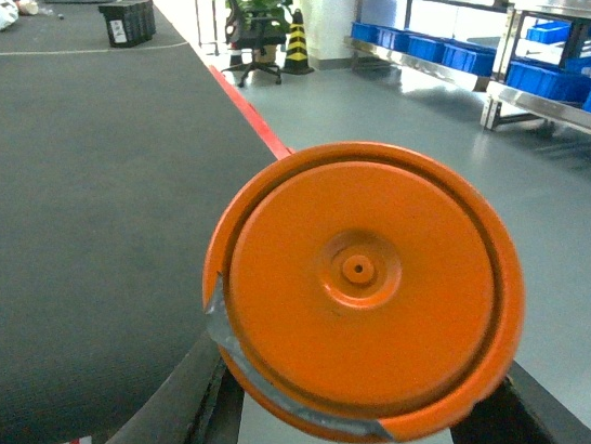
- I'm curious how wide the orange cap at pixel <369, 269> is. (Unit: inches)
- Looks like 1.9 inches.
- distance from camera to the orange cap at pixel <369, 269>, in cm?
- It's about 6.7 centimeters away.
